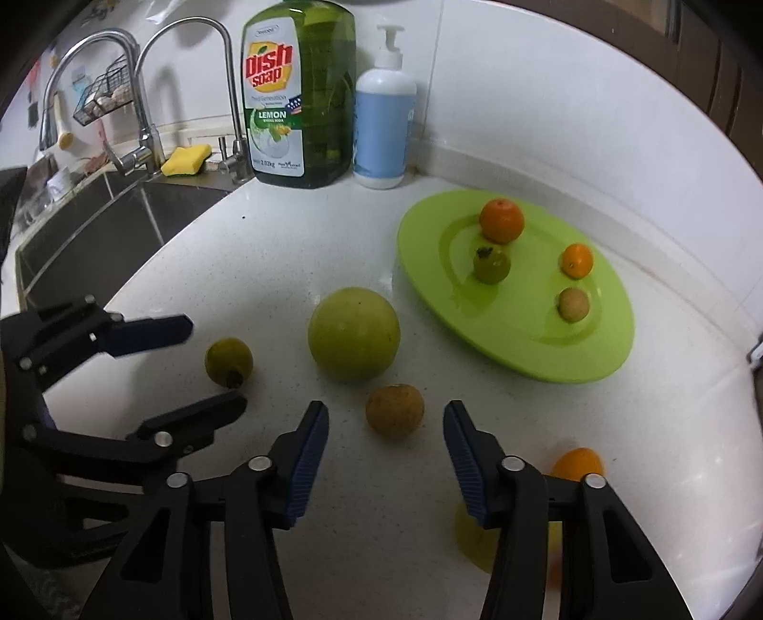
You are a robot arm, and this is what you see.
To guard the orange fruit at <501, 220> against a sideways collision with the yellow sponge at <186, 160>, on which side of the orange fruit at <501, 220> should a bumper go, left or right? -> Left
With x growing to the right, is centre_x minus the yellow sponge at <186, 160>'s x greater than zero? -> Yes
